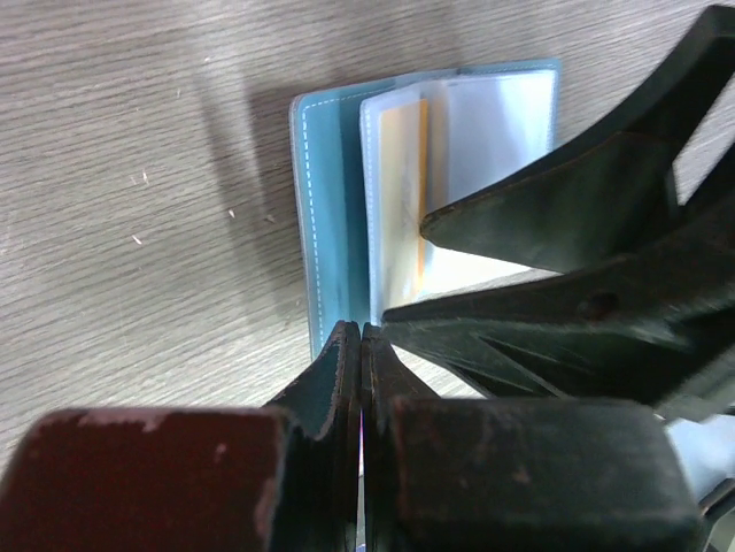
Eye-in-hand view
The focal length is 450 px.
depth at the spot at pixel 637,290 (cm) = 10
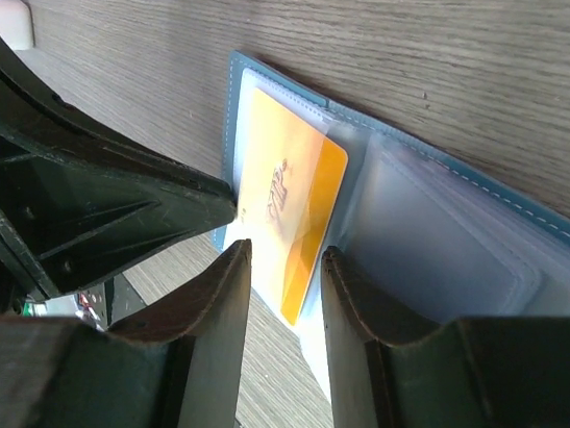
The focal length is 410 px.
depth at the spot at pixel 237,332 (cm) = 11
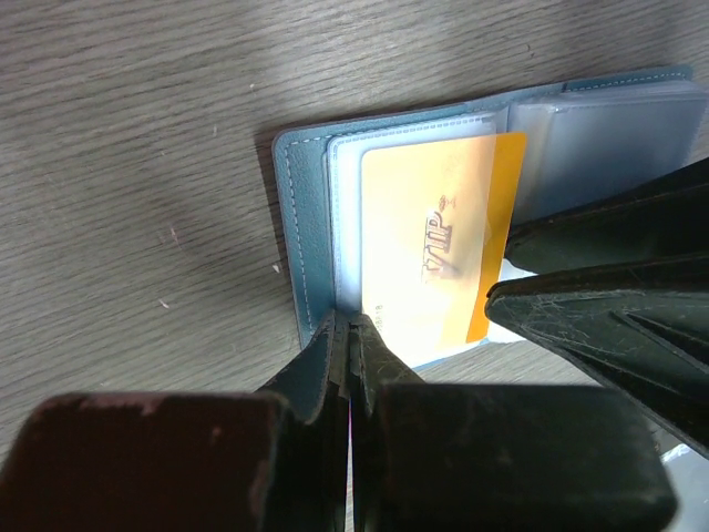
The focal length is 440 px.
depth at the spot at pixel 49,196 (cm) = 10
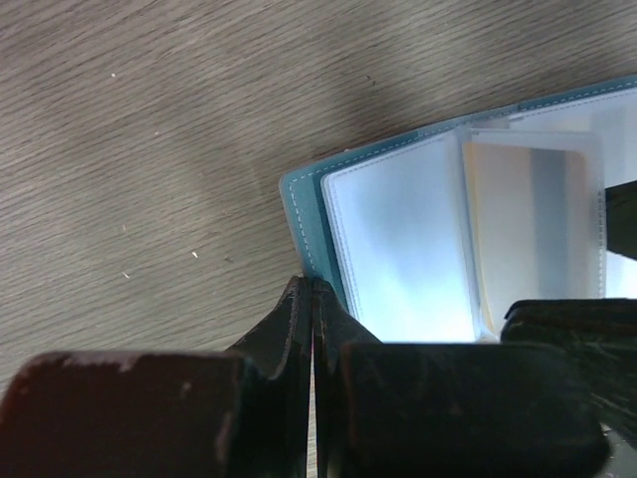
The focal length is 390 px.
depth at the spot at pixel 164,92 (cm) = 15
